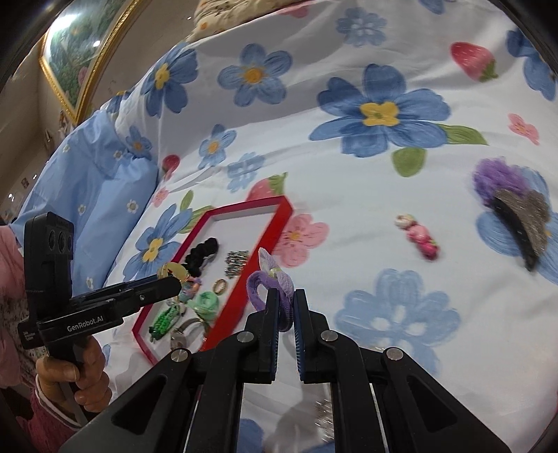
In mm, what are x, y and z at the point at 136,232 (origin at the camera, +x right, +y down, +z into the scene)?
(-487, -23, 595)

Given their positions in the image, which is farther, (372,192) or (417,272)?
(372,192)

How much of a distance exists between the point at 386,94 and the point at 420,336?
433 millimetres

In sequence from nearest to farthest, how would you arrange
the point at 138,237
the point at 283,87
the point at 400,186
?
1. the point at 400,186
2. the point at 283,87
3. the point at 138,237

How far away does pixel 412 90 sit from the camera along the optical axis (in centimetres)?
29.8

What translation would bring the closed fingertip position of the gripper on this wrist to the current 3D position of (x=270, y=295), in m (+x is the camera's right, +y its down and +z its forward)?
(-0.008, -0.005, -0.012)

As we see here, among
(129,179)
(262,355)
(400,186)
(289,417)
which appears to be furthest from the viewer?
(129,179)

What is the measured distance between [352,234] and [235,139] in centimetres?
41.7

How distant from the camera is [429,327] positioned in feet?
0.442

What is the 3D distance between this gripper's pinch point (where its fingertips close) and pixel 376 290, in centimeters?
9.8

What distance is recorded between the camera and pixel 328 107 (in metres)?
0.392

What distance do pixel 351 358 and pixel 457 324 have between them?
13.3 cm

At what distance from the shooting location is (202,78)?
406mm

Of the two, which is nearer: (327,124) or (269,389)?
(269,389)

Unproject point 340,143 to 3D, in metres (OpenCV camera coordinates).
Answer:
(0.100, -0.168, 0.339)

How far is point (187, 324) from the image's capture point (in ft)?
0.826

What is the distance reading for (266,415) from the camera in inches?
5.46

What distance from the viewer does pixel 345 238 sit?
23.1 cm

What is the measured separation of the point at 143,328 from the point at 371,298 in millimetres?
366

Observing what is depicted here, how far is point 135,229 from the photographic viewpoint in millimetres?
610

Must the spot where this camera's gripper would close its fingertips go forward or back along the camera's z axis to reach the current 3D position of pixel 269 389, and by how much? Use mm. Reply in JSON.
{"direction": "forward", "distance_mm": 28}

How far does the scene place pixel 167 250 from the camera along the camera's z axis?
43.6cm

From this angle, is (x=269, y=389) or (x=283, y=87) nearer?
(x=269, y=389)

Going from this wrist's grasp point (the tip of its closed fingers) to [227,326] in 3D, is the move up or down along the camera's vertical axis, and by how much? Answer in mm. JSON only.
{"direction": "down", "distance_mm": 58}

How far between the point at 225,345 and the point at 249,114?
1.734ft

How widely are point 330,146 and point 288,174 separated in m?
0.091

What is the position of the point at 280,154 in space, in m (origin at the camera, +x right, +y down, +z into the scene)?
(-0.006, -0.170, 0.408)
